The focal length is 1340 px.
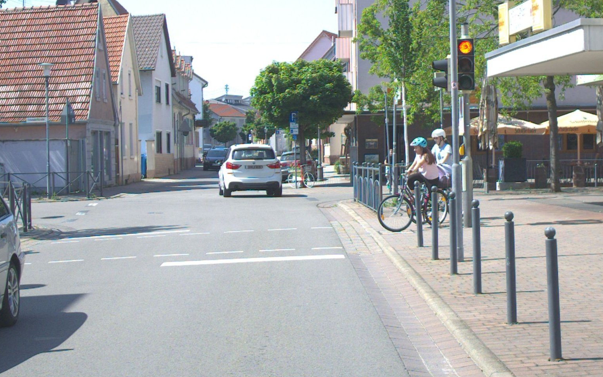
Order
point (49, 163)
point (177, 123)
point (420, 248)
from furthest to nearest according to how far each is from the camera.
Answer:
point (177, 123) > point (49, 163) > point (420, 248)

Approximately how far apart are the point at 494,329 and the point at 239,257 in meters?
7.72

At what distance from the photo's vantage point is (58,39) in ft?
182

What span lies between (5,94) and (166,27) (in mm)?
21975

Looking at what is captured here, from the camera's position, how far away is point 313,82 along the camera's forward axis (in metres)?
52.5

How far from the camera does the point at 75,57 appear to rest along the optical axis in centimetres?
5463

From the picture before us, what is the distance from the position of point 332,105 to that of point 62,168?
1077 cm

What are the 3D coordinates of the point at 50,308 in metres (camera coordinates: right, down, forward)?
(-2.52, 1.19, 13.48)

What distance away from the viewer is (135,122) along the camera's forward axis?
6219 centimetres

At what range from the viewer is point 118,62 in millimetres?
57288

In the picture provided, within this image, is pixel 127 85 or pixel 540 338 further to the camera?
pixel 127 85

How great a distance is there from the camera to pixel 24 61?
5511 cm

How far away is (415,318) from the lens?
12.1m

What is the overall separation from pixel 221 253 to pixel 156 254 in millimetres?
1013

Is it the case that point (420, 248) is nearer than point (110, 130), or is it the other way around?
point (420, 248)

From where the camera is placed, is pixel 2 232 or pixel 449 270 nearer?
pixel 2 232

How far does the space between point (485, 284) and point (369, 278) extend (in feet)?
6.55

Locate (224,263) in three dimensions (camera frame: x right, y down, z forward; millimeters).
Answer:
(-1012, 975, 17575)

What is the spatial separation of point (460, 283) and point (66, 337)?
15.1 ft

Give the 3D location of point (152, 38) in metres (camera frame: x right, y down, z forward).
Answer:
(-8.23, -8.22, 74.26)

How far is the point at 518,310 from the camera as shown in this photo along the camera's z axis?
10.9 metres

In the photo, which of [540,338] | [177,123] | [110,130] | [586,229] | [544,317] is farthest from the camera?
[177,123]

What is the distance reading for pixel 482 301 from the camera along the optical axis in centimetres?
1242
